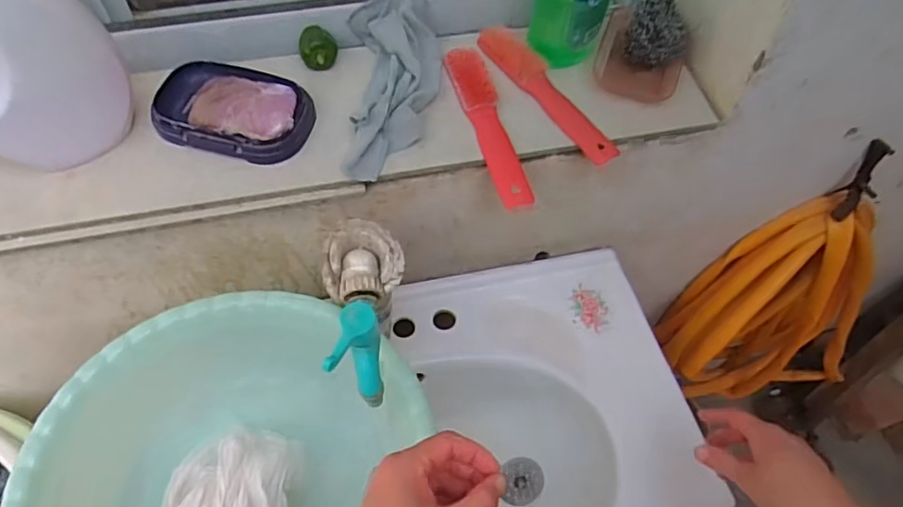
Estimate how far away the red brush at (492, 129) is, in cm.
59.1
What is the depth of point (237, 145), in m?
0.545
